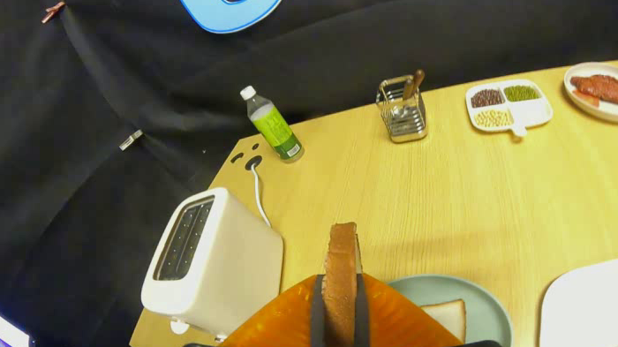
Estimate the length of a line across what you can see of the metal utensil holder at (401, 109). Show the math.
Actual size: about 8.0 cm
Edge pixels: (379, 108), (423, 105)
Size in the image = sqrt((423 - 379)^2 + (108 - 105)^2) = 44 px
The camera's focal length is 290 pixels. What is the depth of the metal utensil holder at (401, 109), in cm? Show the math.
Depth = focal length * actual size / size in the image = 290 * 8.0 / 44 = 52.7 cm
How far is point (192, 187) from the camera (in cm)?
105.0
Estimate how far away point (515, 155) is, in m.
0.400
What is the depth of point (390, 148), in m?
0.539
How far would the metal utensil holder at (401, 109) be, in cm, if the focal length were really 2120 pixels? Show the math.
Depth = focal length * actual size / size in the image = 2120 * 8.0 / 44 = 385.5 cm
